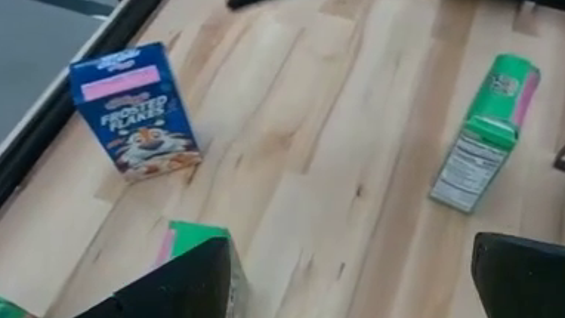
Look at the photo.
Q: In this picture, how far from the camera is the surface at (490, 272) in metres? Answer in a sentence.
A: Looking through the camera, the surface at (490, 272) is about 0.095 m away.
Q: how far apart the surface at (345, 278) and the surface at (380, 6)
Answer in metres. Answer in a sentence.
A: distance from the surface at (345, 278) to the surface at (380, 6) is roughly 0.347 m
Q: what is distance of the surface at (330, 308) to the camera
Answer in metres. Answer in a sentence.
A: From the viewpoint of this photo, the surface at (330, 308) is 0.390 m away.
Q: the depth at the surface at (351, 144) in metres? Answer in a sentence.
A: From the lens, the surface at (351, 144) is about 0.477 m away.
Q: The surface at (345, 278) vs the surface at (549, 265): how much deeper into the scene is the first in metres? Answer in a sentence.
A: Relative to the camera, the surface at (345, 278) is deeper than the surface at (549, 265) by 0.326 m.
Q: i need the depth for the surface at (380, 6)
Answer in metres. Answer in a sentence.
A: The surface at (380, 6) is at a depth of 0.585 m.
Q: please estimate depth for the surface at (404, 122)
Answer in metres. Answer in a sentence.
A: The surface at (404, 122) lies at roughly 0.490 m from the camera.
